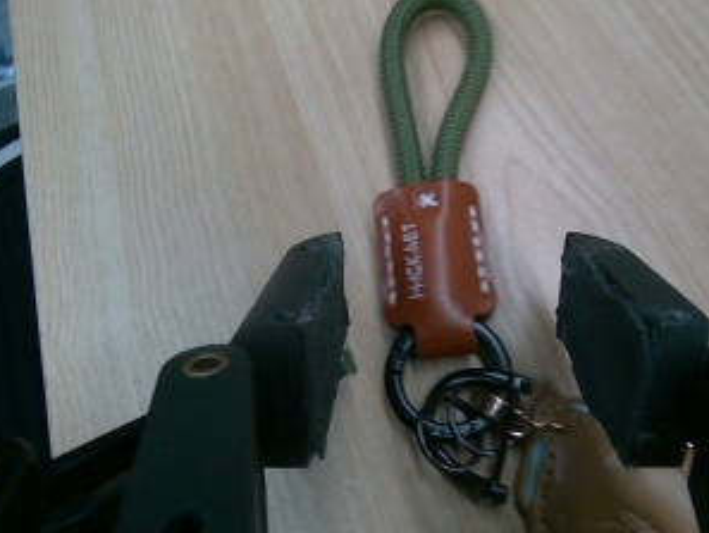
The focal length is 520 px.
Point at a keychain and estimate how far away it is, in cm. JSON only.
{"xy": [466, 424], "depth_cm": 10.8}
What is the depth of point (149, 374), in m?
0.122
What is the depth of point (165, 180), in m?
0.141
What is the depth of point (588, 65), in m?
0.143
